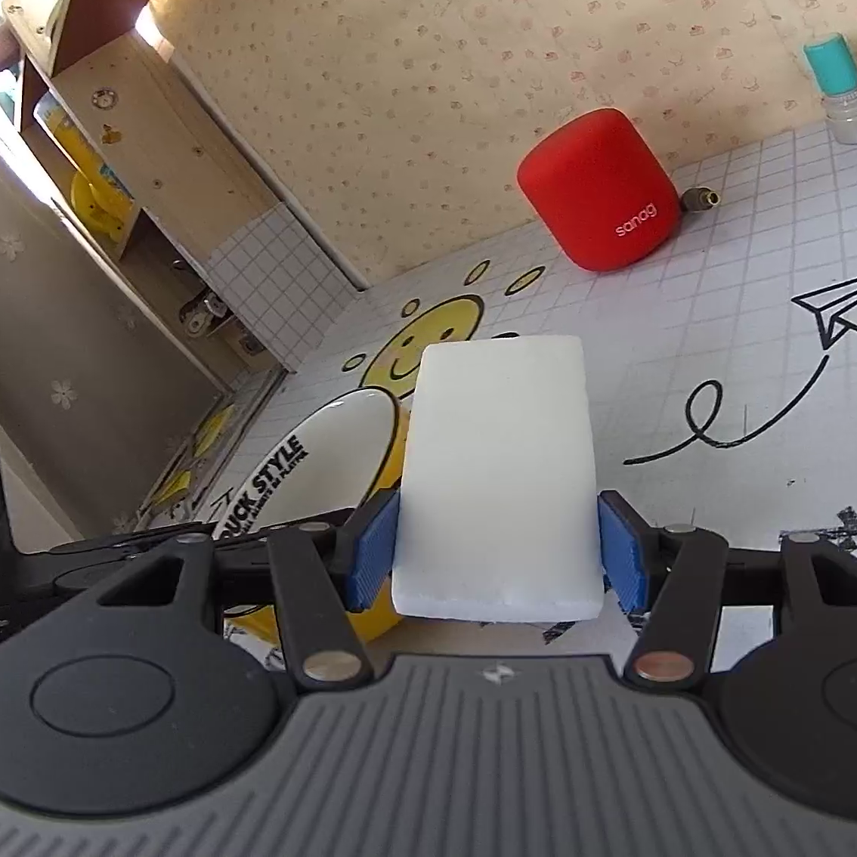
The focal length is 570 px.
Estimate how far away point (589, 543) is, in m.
0.125
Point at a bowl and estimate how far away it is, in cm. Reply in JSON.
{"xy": [319, 457], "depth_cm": 26.3}
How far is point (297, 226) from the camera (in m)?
0.618
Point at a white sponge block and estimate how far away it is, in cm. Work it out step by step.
Position in the image: (500, 472)
Edges: (402, 479), (595, 479)
Size in pixels = 595 - 402 = 193 px
Physical size ≈ 4.8 cm
Distance from the camera = focal length × physical size / size in pixels = 570 × 4.8 / 193 = 14.2 cm
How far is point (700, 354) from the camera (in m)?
0.230
